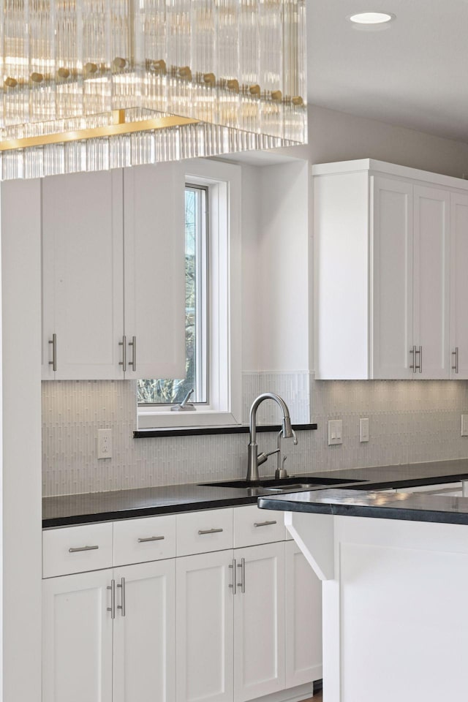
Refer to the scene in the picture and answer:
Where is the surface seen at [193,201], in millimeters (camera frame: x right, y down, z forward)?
(-203, -749, 4992)

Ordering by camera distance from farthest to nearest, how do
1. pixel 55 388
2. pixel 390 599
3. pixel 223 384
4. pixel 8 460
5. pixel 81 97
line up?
pixel 223 384
pixel 55 388
pixel 8 460
pixel 390 599
pixel 81 97

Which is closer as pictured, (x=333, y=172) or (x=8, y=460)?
(x=8, y=460)

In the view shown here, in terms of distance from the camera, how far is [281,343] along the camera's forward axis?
5121mm

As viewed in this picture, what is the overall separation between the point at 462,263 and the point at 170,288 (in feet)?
6.55

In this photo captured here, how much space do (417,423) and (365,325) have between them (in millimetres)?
1025

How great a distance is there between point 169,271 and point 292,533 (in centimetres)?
180

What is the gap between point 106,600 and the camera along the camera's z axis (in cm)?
348

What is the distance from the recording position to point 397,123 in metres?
5.43

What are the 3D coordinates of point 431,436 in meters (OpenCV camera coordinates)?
(1.15, 0.50, 5.80)

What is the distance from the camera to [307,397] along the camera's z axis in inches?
198

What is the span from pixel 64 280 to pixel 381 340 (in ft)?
5.99

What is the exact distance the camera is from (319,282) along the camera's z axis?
508cm

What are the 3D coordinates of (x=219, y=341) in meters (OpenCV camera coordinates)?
(-0.07, -0.05, 4.98)

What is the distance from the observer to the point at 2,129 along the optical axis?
1957 mm

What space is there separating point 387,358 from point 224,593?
65.0 inches

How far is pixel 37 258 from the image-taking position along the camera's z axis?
3.34 meters

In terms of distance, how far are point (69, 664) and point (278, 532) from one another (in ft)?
3.70

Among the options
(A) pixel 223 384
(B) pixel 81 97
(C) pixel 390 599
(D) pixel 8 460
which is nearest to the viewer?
(B) pixel 81 97

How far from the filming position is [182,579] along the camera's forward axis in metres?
3.73

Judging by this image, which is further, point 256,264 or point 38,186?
point 256,264

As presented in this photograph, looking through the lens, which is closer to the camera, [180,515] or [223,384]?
[180,515]

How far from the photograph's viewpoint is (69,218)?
3.81 m
